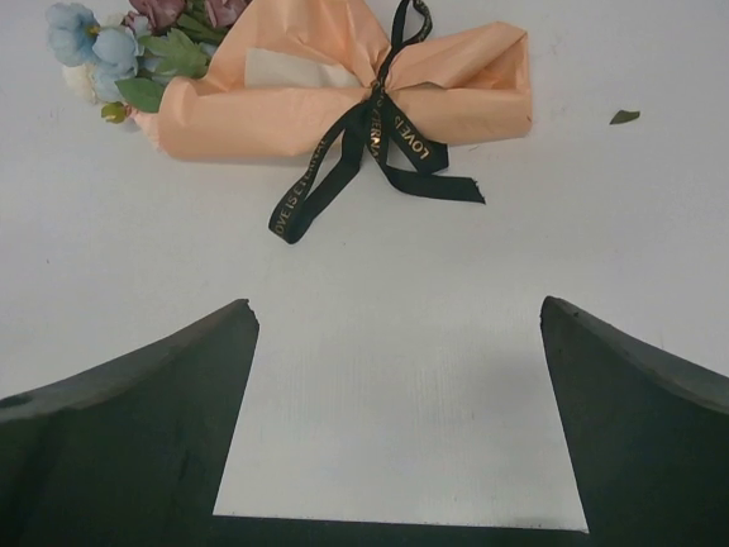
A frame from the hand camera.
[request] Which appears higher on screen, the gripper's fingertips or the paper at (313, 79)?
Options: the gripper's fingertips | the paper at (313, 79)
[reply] the paper at (313, 79)
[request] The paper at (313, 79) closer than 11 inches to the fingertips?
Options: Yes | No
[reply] No
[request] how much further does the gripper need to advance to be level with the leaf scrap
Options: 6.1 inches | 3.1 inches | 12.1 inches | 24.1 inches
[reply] 12.1 inches
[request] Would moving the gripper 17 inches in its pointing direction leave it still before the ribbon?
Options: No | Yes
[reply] No
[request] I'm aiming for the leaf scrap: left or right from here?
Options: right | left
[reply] right
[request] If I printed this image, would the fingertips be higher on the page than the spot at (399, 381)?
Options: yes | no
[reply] yes
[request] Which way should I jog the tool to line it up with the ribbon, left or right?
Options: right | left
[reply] left
